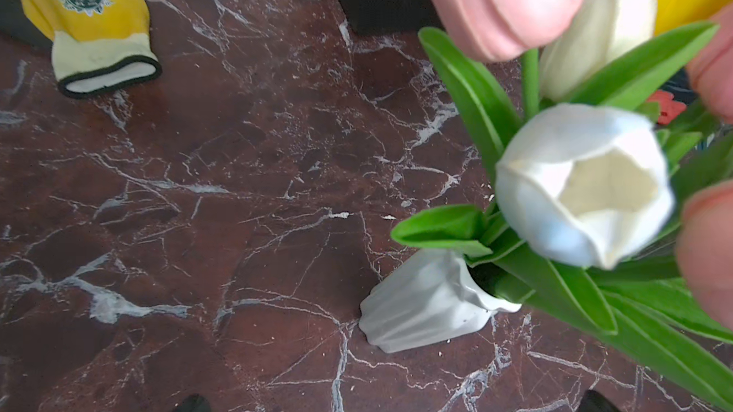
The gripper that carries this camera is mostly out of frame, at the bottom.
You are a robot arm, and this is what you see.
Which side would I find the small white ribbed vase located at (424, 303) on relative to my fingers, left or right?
Looks like right.
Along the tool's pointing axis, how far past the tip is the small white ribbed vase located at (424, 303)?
Still 11.1 cm.
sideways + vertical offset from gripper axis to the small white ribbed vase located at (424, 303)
It's 1.9 cm right and 6.7 cm down in the gripper's frame.
